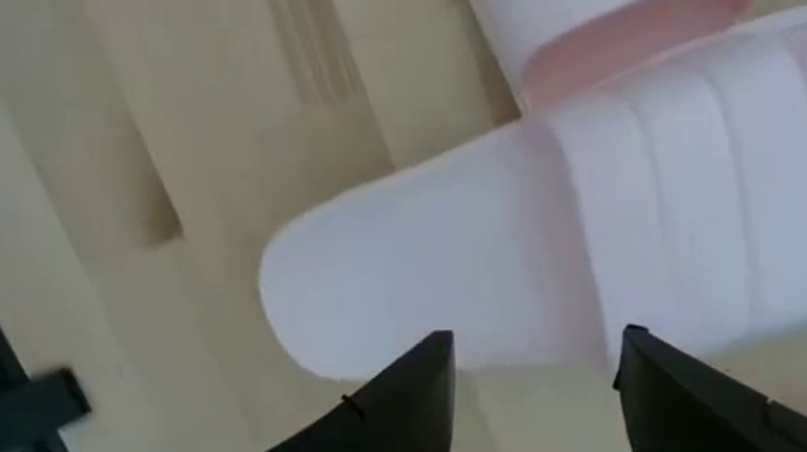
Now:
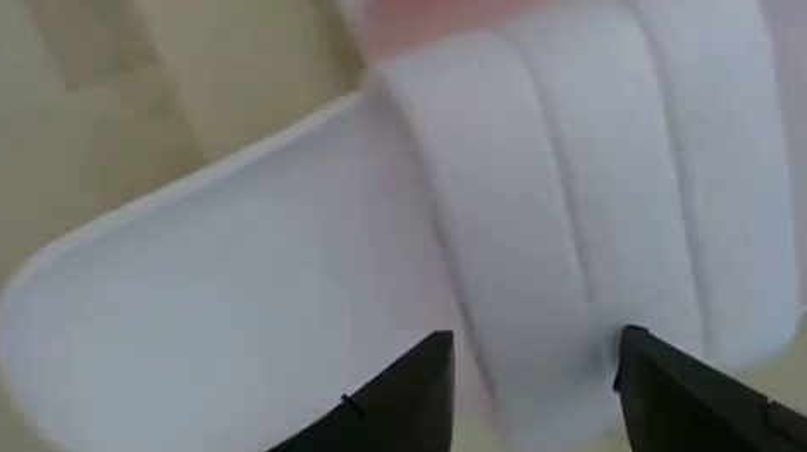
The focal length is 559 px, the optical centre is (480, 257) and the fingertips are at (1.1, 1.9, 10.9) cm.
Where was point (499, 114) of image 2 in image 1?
[619, 148]
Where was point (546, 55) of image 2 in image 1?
[650, 110]
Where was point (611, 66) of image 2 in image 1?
[693, 115]
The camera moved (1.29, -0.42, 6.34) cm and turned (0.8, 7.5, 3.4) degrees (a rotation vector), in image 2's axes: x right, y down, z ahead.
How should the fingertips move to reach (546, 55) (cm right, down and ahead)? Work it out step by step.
In image 1: (650, 110)
Lens distortion: small
Corrected for the turn = (650, 110) rotated by (-0.8, -7.5, -3.4) degrees = (564, 115)
Disparity in y = 115 - 55 = 60 px
Pixels from centre = 115 - 257 = -142 px
Depth = (focal length * move down - pixels from centre * move ahead) / disparity = (559 * (-0.42) - (-142) * 6.34) / 60 = (-234.78 - (-900.28)) / 60 = 665.5 / 60 = 11.1 cm
Right of the camera = (x - centre x) * depth / focal length = (546 - 480) * 11.1 / 559 = 1.3 cm
Down from the camera = (y - centre y) * depth / focal length = (55 - 257) * 11.1 / 559 = -4.0 cm
From the fingertips = (right, down, depth) - fingertips = (1.3, -4.0, 11.1) - (1.1, 1.9, 10.9) = (0.2, -5.9, 0.2) cm
Between the fingers? no
